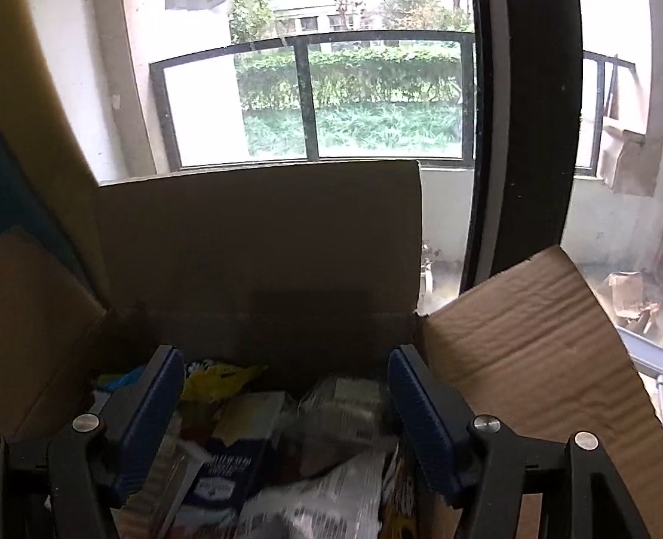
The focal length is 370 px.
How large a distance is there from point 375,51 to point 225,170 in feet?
4.91

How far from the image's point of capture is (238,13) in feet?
4.35

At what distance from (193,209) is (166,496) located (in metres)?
0.20

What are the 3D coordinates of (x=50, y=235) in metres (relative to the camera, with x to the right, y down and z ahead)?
(-0.236, -0.027, 0.245)

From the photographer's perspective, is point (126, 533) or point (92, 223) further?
point (92, 223)

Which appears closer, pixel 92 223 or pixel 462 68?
pixel 92 223

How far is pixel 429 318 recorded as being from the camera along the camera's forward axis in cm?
26.2

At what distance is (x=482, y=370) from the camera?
0.20 meters

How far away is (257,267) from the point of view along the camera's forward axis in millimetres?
272

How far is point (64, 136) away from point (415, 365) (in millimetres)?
284

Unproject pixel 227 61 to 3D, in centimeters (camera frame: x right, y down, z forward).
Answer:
(-46.1, -97.4, 147.5)

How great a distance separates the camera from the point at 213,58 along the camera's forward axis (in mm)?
1467

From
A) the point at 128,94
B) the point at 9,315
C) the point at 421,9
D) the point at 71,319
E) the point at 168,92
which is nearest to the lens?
the point at 9,315

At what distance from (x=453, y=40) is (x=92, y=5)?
1.66m

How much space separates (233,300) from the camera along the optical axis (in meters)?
0.28

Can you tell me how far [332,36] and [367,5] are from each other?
0.22 m

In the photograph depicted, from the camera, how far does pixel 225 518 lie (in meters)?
0.18

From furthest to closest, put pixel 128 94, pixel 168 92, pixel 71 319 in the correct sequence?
pixel 168 92 → pixel 128 94 → pixel 71 319

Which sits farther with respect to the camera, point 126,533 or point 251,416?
point 251,416

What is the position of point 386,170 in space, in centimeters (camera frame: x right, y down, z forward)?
(3.9, -6.7, 24.6)

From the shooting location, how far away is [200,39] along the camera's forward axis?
1424 millimetres

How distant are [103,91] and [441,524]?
6.250 feet

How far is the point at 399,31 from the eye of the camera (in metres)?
1.35
